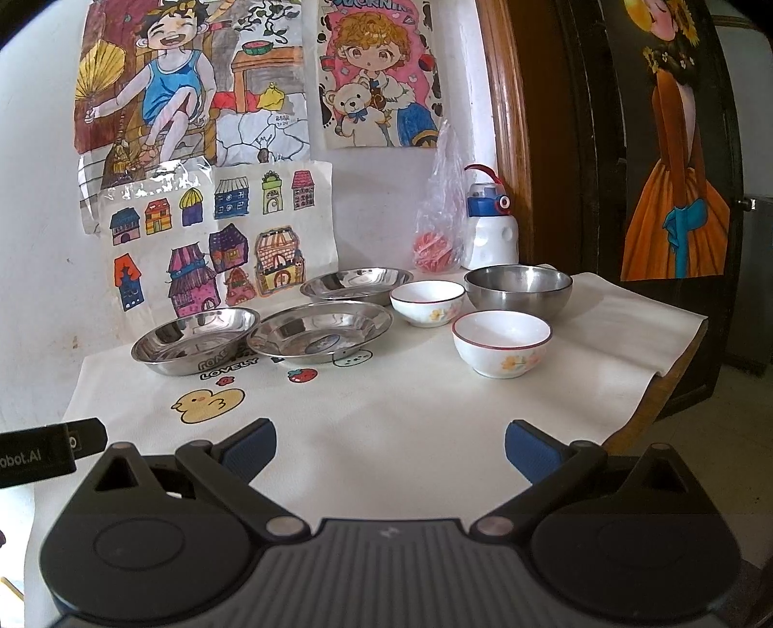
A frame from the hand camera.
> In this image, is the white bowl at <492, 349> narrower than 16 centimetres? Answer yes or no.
Yes
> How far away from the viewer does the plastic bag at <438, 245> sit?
61.9 centimetres
